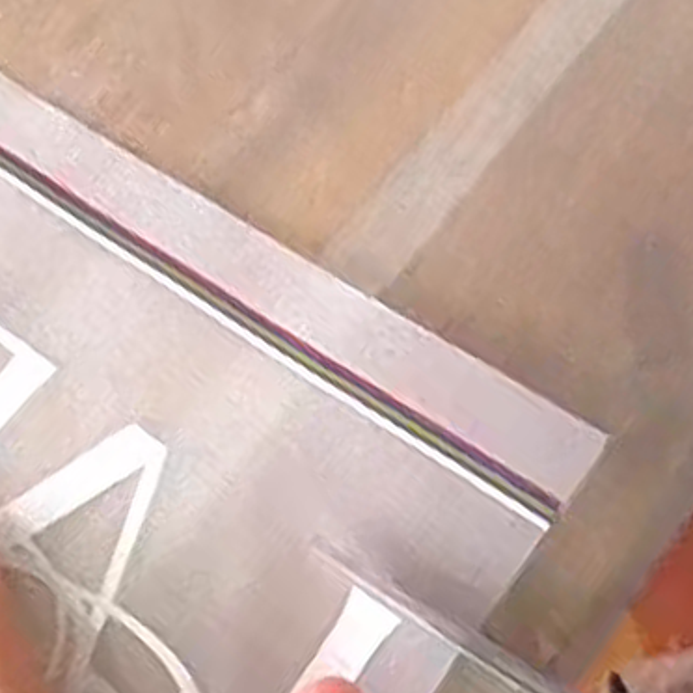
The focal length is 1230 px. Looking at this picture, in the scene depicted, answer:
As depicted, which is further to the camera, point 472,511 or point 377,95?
point 377,95

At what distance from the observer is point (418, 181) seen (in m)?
0.292

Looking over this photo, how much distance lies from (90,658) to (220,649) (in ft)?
0.084

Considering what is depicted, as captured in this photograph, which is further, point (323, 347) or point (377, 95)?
point (377, 95)

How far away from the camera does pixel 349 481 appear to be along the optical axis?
25.3 cm

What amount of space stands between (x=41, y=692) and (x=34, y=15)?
173 mm

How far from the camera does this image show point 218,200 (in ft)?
0.940

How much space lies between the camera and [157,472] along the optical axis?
0.850ft

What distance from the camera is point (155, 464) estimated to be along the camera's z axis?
0.853 ft

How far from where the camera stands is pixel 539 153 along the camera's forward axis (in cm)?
29.6

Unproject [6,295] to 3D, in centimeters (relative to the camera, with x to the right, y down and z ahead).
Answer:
(-7.8, -1.2, 27.8)

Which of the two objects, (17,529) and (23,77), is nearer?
(17,529)

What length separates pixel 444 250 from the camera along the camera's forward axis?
283 mm

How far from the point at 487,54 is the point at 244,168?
70 mm

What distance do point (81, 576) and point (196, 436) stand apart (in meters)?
0.037

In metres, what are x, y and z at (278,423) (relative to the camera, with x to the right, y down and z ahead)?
(-0.014, 0.016, 0.260)

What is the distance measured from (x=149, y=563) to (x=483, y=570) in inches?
2.61

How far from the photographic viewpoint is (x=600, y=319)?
273 millimetres

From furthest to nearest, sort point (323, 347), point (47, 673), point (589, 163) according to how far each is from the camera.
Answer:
point (589, 163) > point (323, 347) > point (47, 673)

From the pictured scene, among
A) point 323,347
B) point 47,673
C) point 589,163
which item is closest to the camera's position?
point 47,673

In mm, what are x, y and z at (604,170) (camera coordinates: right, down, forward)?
(61, -42, 294)

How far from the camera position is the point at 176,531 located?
25.4cm
